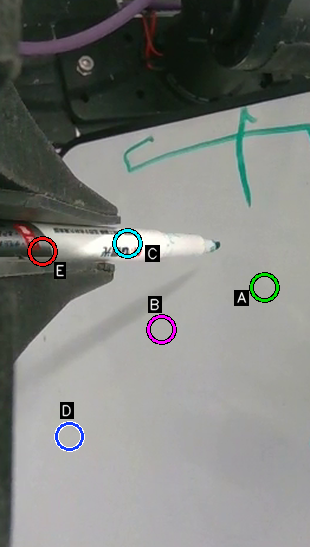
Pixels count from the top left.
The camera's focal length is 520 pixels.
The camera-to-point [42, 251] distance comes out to 12 centimetres.
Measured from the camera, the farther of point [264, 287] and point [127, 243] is point [264, 287].
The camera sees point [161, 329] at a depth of 21 centimetres.
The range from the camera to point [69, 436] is 23 centimetres.
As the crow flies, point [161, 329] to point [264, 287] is 5 centimetres.
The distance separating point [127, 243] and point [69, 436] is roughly 12 centimetres.
